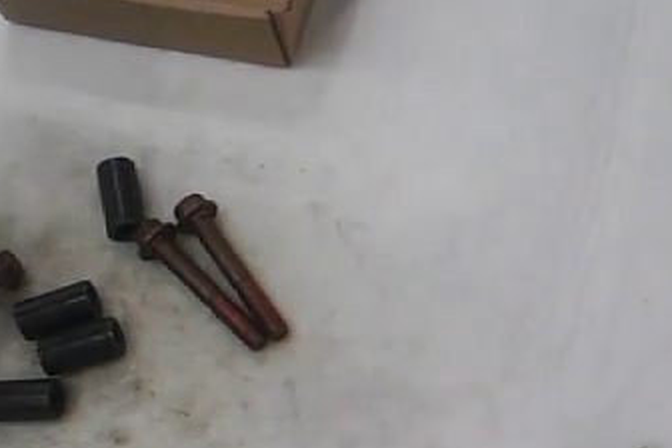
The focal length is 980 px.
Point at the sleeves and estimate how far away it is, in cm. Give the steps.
Location: (61, 307)
Edge pixels: (16, 325), (99, 295)
Size in pixels = sqrt((99 - 16)^2 + (325 - 295)^2) = 88 px
Actual size: about 3.8 cm
Distance = focal length * actual size / size in pixels = 980 * 3.8 / 88 = 42.3 cm
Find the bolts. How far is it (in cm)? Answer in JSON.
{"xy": [233, 269], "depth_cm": 41.2}
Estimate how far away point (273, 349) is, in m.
0.409
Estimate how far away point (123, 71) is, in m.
0.466
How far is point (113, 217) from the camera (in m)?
0.427
